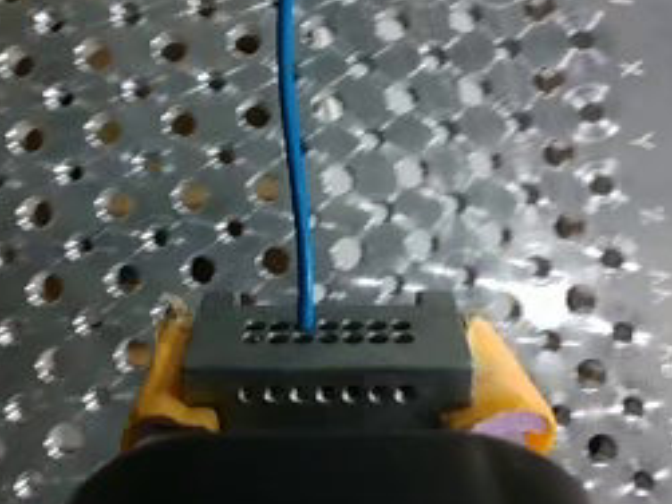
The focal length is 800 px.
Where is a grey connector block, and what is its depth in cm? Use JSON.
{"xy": [370, 373], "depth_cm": 11.8}
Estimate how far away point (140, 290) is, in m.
0.212
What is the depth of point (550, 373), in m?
0.216
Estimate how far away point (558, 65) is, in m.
0.219
